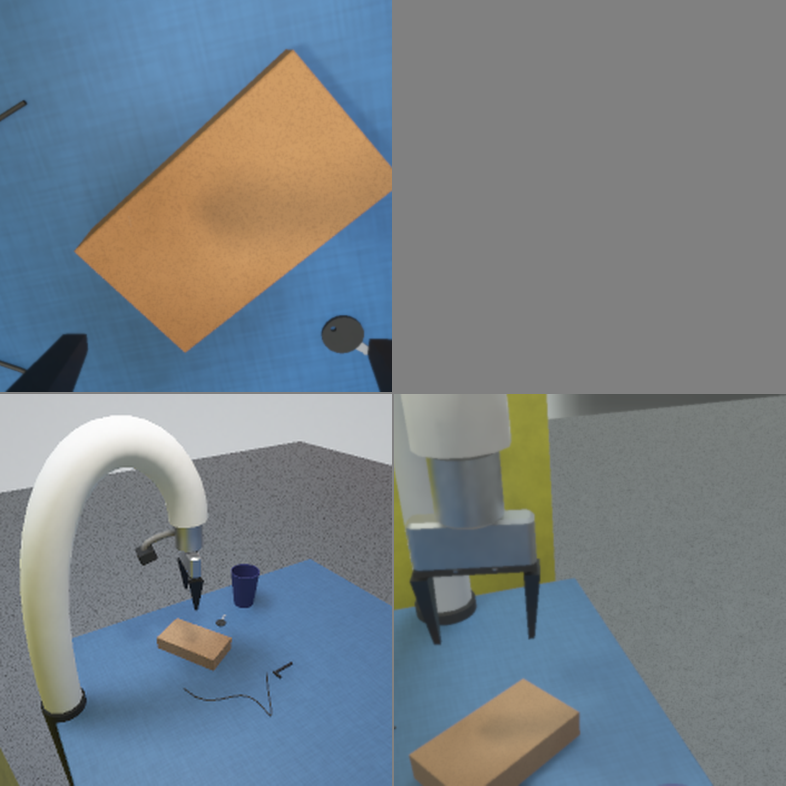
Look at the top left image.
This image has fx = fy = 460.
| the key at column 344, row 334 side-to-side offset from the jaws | 3.0 in right. |
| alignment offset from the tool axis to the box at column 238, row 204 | 0.2 in right; 0.1 in up. |
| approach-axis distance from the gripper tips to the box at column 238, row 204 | 4.5 in. |
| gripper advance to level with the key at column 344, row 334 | 5.8 in. |
